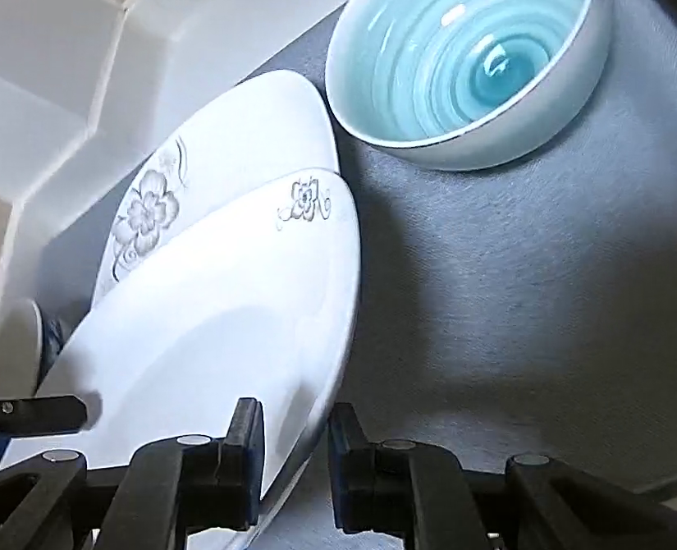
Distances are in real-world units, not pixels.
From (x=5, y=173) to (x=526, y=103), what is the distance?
18.35 inches

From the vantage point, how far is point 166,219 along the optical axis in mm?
374

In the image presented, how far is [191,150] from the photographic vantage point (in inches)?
14.33

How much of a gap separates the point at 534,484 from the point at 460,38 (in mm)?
223

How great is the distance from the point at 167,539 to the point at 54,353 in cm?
32.9

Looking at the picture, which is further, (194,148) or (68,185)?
(68,185)

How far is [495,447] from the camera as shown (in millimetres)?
197

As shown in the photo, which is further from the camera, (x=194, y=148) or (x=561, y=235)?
(x=194, y=148)

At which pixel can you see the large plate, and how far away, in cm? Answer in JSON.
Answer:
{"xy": [215, 147], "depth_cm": 35.2}

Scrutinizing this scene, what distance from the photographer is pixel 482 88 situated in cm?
25.0

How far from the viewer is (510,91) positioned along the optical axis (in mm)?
241

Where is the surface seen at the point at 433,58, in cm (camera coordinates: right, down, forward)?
(4.3, -9.6, 26.1)

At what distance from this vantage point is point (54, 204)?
508 mm

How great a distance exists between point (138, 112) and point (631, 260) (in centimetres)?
41.4

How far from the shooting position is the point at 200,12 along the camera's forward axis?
50.1cm

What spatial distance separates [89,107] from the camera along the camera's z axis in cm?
45.2

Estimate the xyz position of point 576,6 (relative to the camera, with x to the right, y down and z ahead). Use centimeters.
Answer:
(9.8, -10.7, 21.9)

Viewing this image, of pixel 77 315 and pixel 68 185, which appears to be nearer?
pixel 77 315
